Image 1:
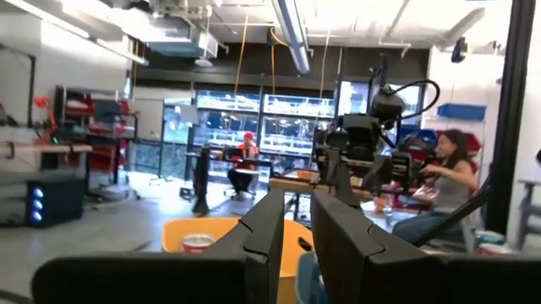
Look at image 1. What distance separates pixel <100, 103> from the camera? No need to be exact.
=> Roughly 3.9 metres
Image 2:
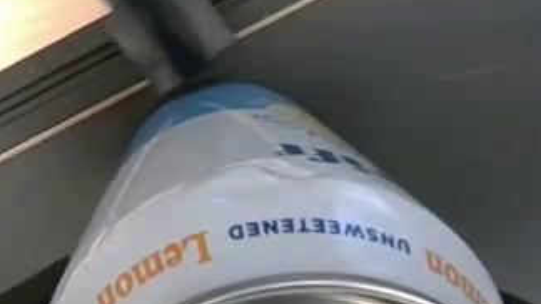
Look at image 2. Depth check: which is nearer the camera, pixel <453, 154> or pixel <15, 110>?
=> Pixel <15, 110>
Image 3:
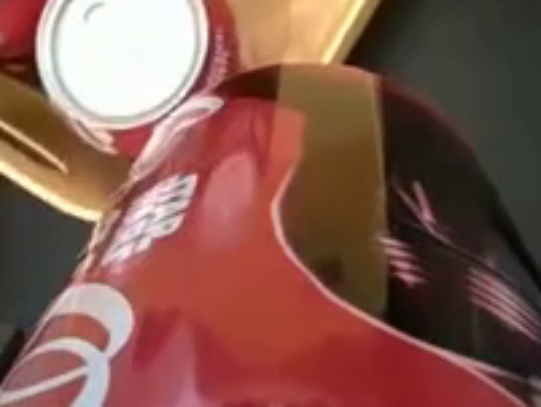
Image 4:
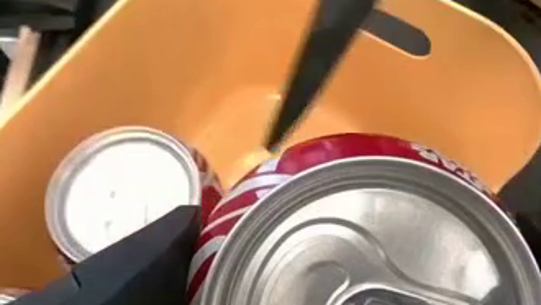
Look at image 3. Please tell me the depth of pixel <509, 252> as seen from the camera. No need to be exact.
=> Roughly 0.1 metres
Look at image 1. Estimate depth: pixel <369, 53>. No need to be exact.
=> Roughly 4.6 metres
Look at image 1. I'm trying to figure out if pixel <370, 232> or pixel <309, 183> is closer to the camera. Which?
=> Pixel <370, 232>
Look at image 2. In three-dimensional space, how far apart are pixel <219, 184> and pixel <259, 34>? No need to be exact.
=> Roughly 0.1 metres
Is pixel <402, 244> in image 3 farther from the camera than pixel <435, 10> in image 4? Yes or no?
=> No
